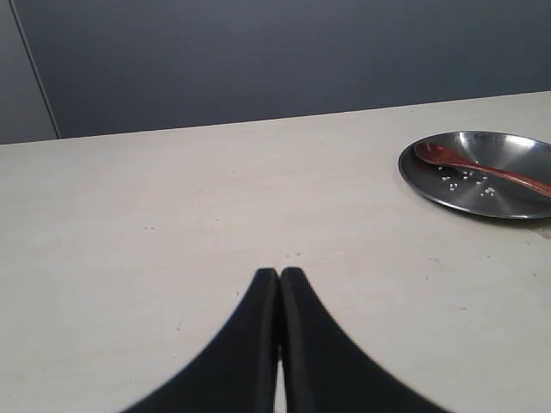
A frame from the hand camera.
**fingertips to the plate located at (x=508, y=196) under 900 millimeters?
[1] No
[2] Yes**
2

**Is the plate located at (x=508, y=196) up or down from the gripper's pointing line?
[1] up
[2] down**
2

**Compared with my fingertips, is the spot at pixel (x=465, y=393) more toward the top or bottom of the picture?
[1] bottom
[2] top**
1

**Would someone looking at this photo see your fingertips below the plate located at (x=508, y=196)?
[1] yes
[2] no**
1

